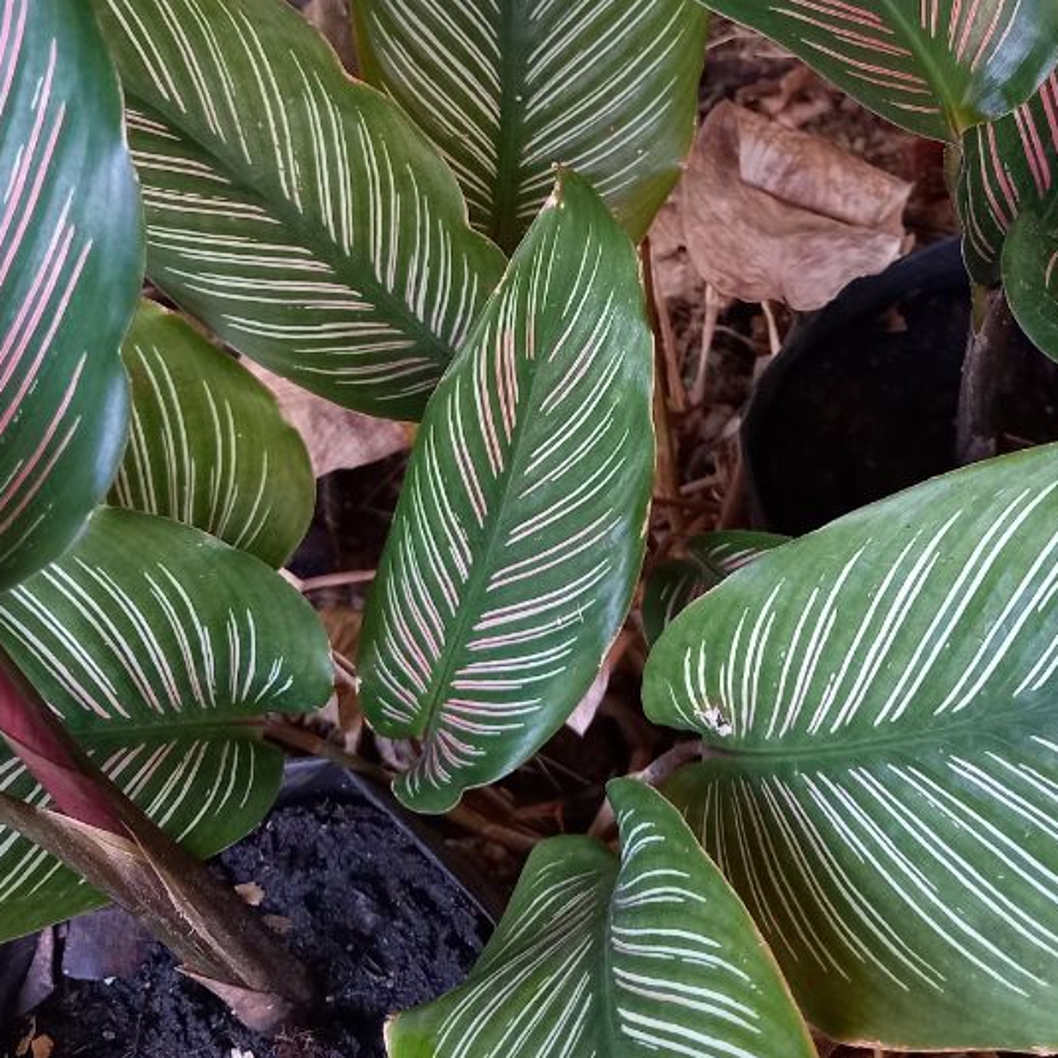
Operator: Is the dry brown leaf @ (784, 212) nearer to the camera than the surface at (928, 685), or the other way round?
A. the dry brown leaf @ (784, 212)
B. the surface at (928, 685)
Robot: B
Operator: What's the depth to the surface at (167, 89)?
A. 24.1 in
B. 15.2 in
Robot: B
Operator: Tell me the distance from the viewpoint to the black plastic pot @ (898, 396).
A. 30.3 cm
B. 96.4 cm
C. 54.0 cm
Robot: C
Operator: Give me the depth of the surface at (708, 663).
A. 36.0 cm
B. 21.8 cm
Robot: A
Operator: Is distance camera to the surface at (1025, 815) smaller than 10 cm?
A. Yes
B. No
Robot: B
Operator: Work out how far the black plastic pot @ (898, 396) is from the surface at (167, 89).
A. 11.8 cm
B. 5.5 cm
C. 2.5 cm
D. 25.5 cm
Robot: D
